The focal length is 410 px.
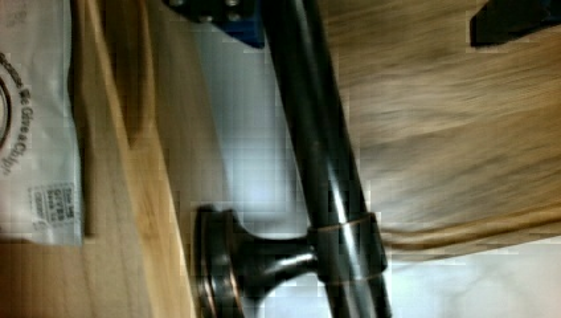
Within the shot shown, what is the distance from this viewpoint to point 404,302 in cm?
22.6

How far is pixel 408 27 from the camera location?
0.709 ft

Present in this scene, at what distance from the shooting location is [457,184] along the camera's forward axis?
21.3 centimetres

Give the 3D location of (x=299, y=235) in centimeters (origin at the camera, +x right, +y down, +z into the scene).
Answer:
(0.7, 4.5, 22.8)

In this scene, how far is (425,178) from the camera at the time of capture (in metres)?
0.213

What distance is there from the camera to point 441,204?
0.212 m

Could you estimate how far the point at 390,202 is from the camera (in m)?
0.213

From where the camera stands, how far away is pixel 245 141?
0.232 meters

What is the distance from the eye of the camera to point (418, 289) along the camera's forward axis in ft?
0.740

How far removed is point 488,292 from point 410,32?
0.482 feet

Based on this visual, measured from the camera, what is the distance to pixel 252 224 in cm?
23.0

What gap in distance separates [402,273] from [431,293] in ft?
0.062

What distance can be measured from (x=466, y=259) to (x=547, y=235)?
0.042 metres

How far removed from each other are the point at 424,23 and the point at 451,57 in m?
0.023

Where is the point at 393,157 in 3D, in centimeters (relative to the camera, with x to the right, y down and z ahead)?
(5.6, 0.1, 21.4)

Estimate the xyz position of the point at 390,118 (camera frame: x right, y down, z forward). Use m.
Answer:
(0.055, -0.019, 0.215)

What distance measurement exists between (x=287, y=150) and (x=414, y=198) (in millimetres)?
73

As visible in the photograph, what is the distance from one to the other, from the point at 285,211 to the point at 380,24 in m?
0.113
